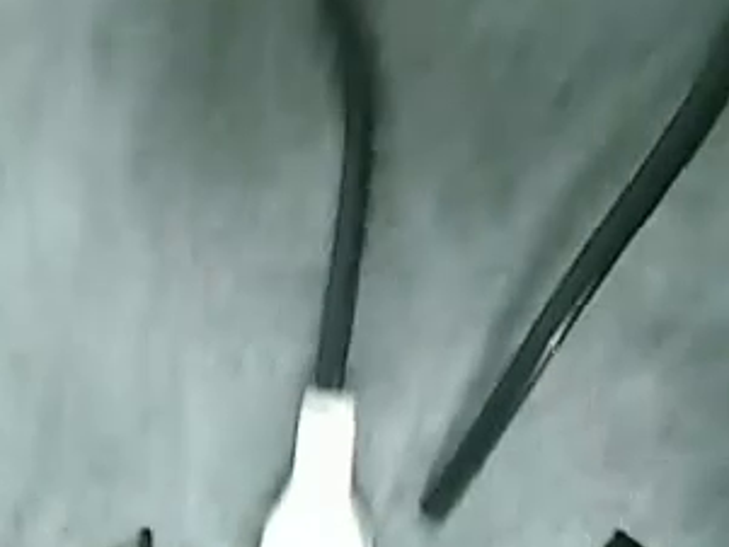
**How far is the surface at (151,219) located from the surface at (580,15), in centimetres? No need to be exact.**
~8 centimetres

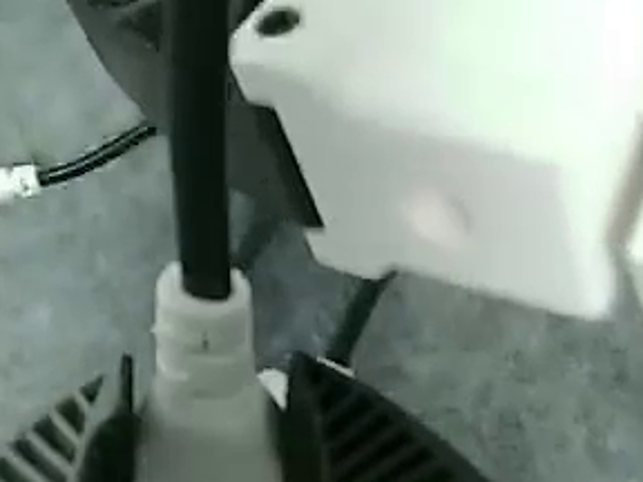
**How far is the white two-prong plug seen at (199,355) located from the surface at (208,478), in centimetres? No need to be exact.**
~2 centimetres

